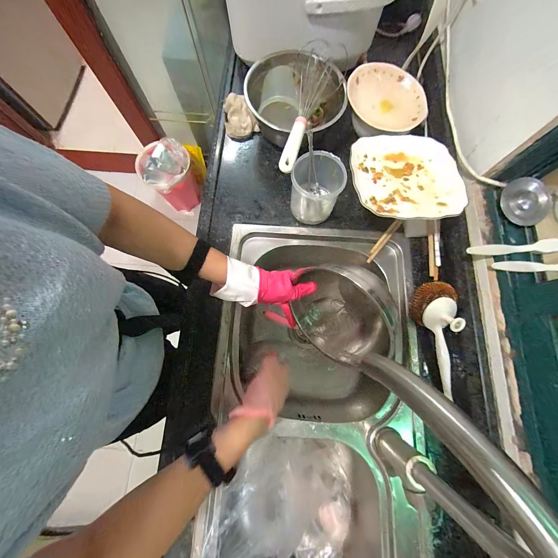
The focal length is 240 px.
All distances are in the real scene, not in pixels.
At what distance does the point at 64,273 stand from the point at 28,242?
0.098ft

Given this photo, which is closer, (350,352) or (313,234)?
(350,352)

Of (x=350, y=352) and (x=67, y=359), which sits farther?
(x=350, y=352)

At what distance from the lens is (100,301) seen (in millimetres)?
227

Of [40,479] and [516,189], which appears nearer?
[40,479]

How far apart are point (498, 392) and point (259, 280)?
419 millimetres

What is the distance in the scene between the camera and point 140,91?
0.978 m

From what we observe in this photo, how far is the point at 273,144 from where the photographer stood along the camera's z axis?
56.2 centimetres

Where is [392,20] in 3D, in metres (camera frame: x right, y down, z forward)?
(0.306, -0.696, 0.643)

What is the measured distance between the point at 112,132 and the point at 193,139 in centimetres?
39.6

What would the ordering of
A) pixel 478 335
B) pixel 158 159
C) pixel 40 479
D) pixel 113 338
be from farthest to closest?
pixel 158 159
pixel 478 335
pixel 113 338
pixel 40 479

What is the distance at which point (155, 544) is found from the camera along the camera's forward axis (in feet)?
0.815

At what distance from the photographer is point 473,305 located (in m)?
0.428

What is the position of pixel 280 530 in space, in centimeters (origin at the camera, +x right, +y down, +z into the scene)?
(0.3, 46.8, 44.4)

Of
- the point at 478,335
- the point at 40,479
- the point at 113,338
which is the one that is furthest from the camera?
the point at 478,335

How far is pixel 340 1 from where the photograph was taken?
0.468m

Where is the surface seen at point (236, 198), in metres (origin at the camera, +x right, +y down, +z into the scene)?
(-0.097, -0.182, 0.541)

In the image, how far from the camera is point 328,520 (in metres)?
0.477

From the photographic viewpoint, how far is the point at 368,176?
0.459 metres

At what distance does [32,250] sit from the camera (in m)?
0.177

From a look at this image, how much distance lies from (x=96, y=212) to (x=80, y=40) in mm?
1055

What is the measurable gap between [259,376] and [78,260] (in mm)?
303

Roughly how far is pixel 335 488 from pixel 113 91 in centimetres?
154.7
